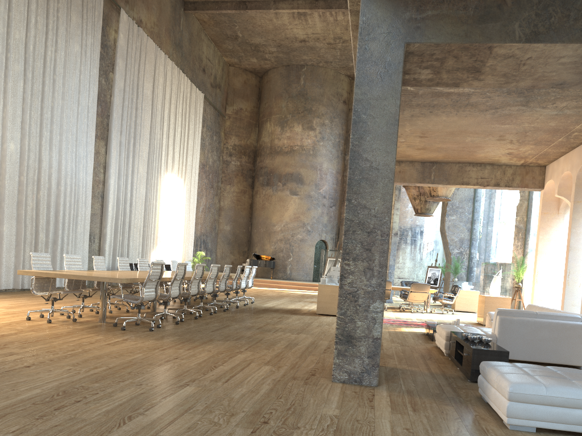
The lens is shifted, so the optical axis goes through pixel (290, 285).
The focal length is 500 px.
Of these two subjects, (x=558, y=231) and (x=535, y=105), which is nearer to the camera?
(x=535, y=105)

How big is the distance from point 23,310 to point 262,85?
22.4 meters

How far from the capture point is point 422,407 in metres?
4.16

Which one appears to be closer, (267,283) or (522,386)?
(522,386)

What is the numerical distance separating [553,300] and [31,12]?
45.6 ft

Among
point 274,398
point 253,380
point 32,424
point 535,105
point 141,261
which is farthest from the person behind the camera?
point 141,261

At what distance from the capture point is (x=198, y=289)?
31.2ft

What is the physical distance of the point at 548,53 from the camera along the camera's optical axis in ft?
15.4

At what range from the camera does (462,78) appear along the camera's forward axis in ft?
17.7

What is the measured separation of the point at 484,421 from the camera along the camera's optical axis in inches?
153

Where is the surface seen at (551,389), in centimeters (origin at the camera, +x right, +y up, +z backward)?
(190, -76, -365)

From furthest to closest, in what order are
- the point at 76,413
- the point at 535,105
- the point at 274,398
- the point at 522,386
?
the point at 535,105 → the point at 274,398 → the point at 522,386 → the point at 76,413

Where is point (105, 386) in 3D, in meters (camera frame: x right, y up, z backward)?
(-1.52, -0.83, -4.09)

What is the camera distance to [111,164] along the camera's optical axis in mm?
15564

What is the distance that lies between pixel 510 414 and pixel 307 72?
25255mm

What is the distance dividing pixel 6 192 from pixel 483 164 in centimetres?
1102

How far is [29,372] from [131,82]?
1449cm

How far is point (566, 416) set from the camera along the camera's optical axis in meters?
3.63

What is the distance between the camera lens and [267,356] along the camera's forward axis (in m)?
5.98

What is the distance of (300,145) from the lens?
85.5ft

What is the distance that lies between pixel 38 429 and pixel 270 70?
88.2 feet

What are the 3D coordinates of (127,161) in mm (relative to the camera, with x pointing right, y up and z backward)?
(-5440, 4117, -16572)

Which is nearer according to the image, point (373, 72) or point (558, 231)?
point (373, 72)
